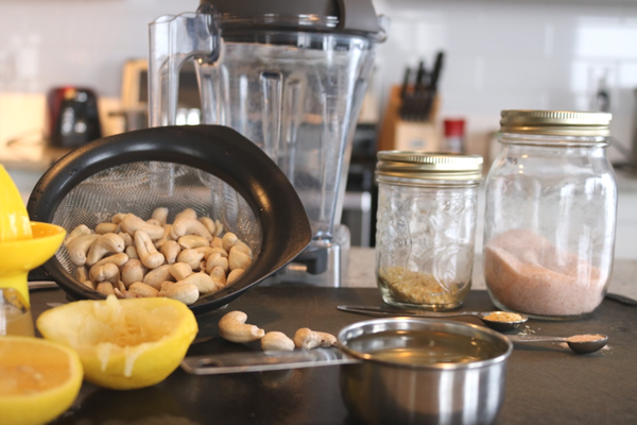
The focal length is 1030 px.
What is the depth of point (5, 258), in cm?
52.3
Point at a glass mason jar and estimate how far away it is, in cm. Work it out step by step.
Position in the image: (549, 215)
Edge pixels: (545, 317), (555, 111)
Apparent size = sqrt((555 - 545)^2 + (317 - 111)^2) = 206 px
Actual size: about 13.5 cm
Depth = focal length * actual size / apparent size = 1030 * 13.5 / 206 = 67.5 cm
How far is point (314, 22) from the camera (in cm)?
71.3
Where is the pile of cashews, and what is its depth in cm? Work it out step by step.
Position in the image: (157, 256)
Edge pixels: (68, 252), (251, 258)
Apparent size = sqrt((251 - 68)^2 + (258 - 252)^2) = 183 px
Actual size: about 11.4 cm
Depth = focal length * actual size / apparent size = 1030 * 11.4 / 183 = 64.2 cm
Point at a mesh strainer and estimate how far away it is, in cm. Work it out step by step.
Position in the image: (176, 187)
Edge pixels: (36, 185), (302, 206)
Apparent size = sqrt((302 - 36)^2 + (206 - 185)^2) = 267 px
Actual size: about 17.4 cm
Depth = focal length * actual size / apparent size = 1030 * 17.4 / 267 = 67.1 cm
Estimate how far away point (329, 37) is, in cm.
74.0
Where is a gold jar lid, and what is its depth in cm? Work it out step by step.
Position in the image: (555, 122)
Edge pixels: (500, 121), (609, 123)
Apparent size = sqrt((609 - 500)^2 + (123 - 121)^2) = 109 px
Actual size: about 7.0 cm
Depth = focal length * actual size / apparent size = 1030 * 7.0 / 109 = 66.1 cm
